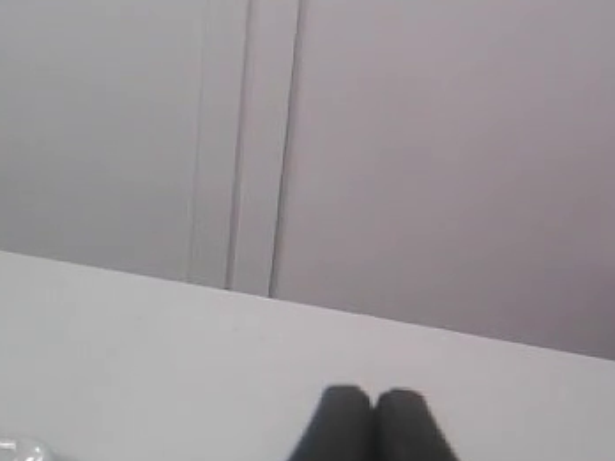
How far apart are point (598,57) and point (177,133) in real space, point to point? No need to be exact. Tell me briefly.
roughly 545 mm
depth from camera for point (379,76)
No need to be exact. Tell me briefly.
Somewhere near 1086 mm.
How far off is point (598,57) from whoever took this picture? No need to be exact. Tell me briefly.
1030 mm, roughly.
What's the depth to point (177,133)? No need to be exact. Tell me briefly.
Around 1165 mm.
